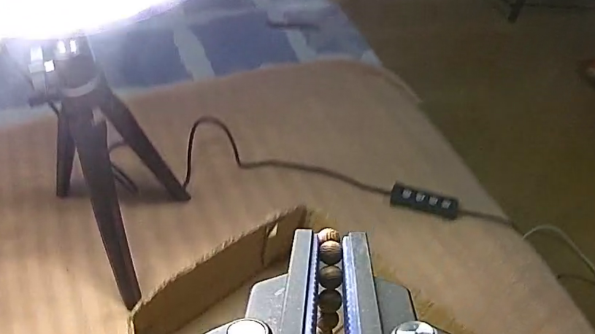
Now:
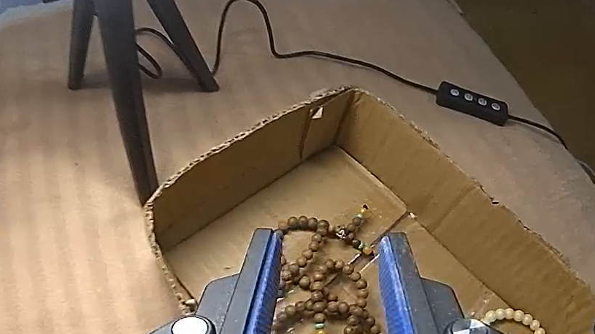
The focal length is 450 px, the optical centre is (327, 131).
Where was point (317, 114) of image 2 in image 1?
[272, 231]
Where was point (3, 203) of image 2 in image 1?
[5, 301]
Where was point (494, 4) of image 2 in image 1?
[466, 75]
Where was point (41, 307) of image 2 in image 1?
out of view
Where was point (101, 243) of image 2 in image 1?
out of view
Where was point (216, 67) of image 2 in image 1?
[187, 180]
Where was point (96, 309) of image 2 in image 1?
out of view
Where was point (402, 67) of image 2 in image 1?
[358, 170]
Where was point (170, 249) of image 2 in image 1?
out of view
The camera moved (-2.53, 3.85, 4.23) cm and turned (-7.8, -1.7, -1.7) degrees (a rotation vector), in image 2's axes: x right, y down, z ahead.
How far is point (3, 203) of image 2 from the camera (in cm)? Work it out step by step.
Match in image 1: (5, 301)
Lens distortion: too large to triangulate
Depth by eye ≈ 24.8 cm
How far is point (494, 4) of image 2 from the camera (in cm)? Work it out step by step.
Match in image 1: (466, 75)
Lens distortion: too large to triangulate
Depth by eye ≈ 118.6 cm
